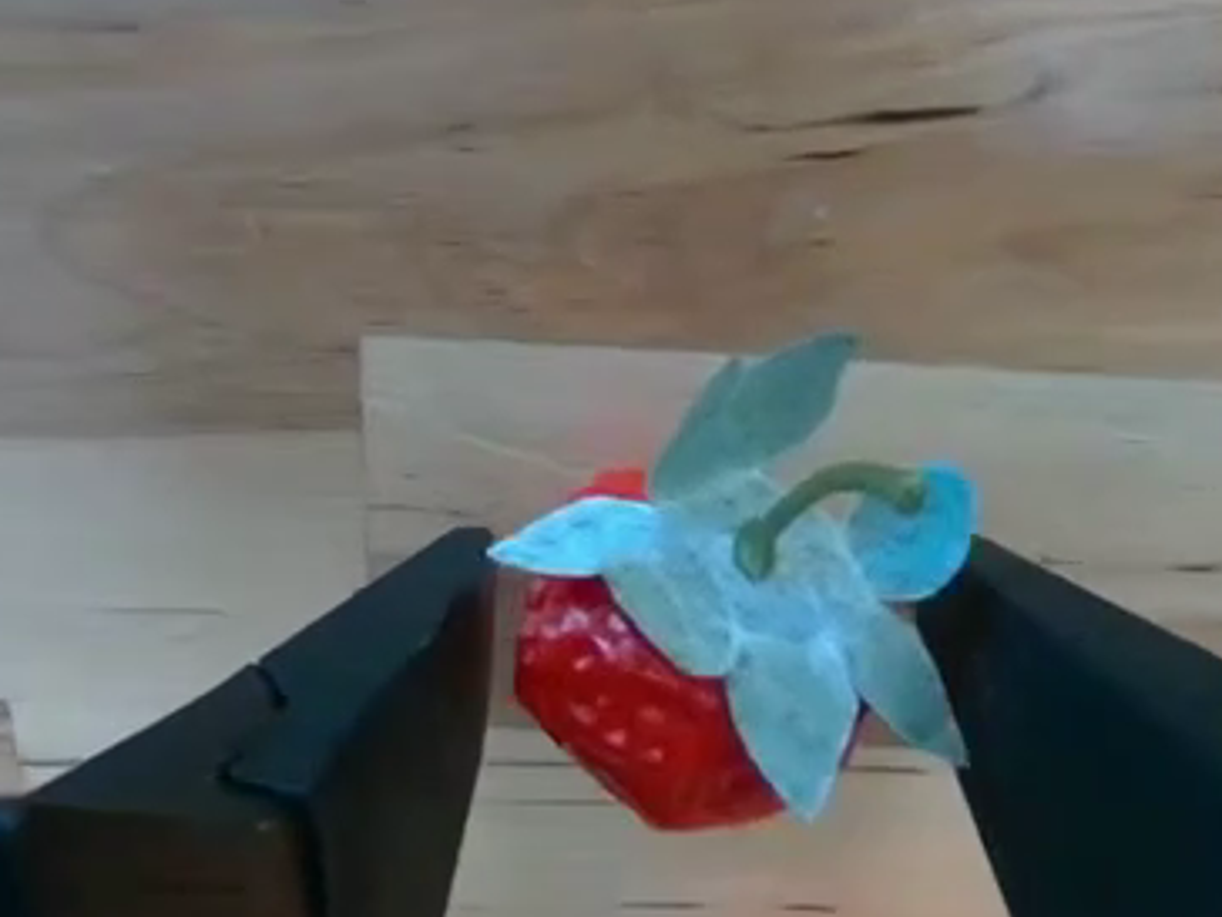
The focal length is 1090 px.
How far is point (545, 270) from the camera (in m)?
0.100
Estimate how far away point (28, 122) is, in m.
0.095
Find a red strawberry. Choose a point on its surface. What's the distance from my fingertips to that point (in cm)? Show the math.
Where the fingertips would meet: at (731, 587), depth ≈ 11.0 cm
Red strawberry: at (632, 717), depth ≈ 8.2 cm
Forward = object depth - fingertip depth = 8.2 - 11.0 = -2.8 cm
Right of the fingertips ≈ -1.0 cm
Down from the fingertips ≈ 0.5 cm
Distance = √(forward² + right² + down²) = √((-2.8)² + (-1.0)² + 0.5²) = 3.0 cm
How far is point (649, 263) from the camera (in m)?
0.099
